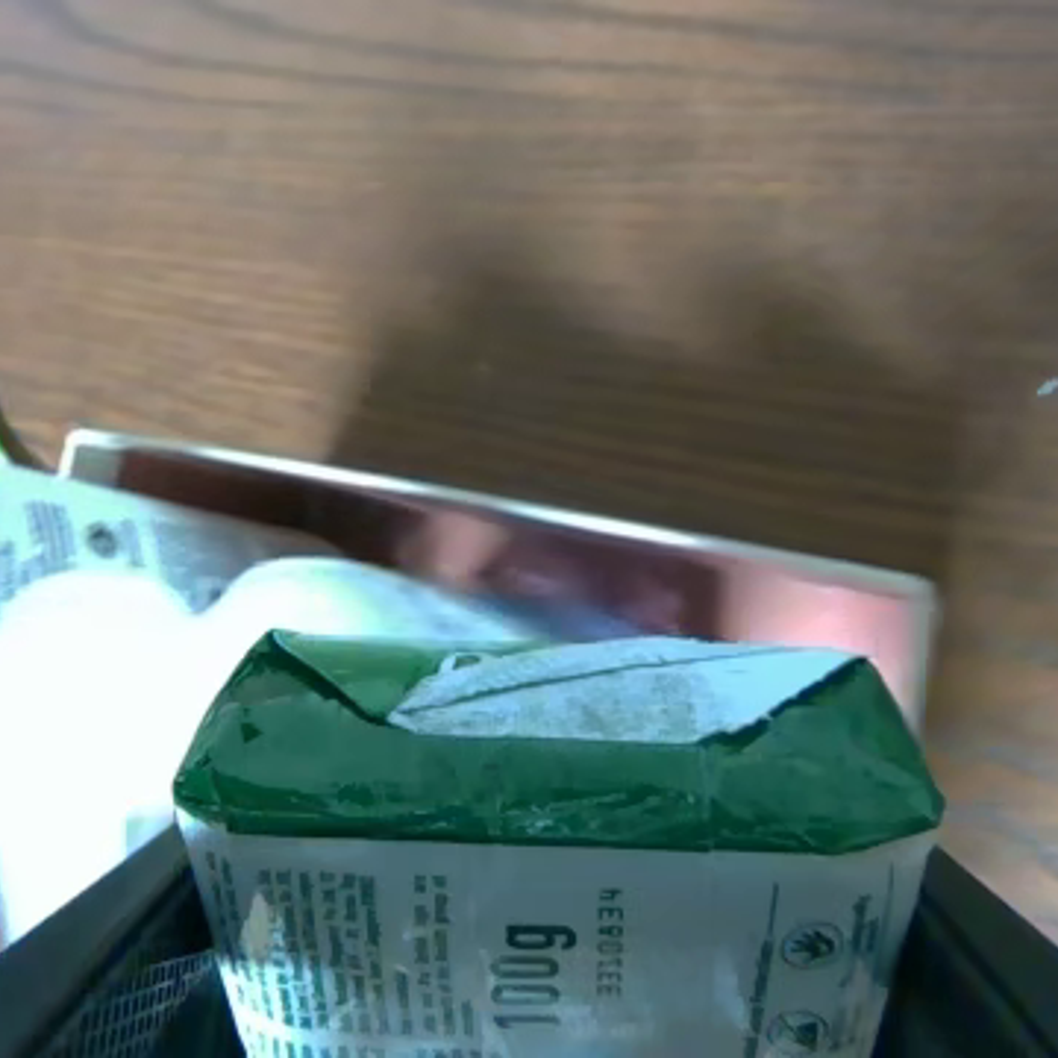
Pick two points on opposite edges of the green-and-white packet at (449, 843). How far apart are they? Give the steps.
Real size ≈ 5.3 cm
Edge pixels: (186, 843), (933, 843)
Size in pixels = 933 - 186 = 747 px
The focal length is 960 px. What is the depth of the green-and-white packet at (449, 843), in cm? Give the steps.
Distance from the camera = focal length * real size / size in pixels = 960 * 5.3 / 747 = 6.8 cm
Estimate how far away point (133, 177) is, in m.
0.35
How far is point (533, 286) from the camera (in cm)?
28.2
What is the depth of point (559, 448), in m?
0.27
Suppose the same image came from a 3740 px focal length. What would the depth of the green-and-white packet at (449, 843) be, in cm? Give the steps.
Distance from the camera = focal length * real size / size in pixels = 3740 * 5.3 / 747 = 26.5 cm
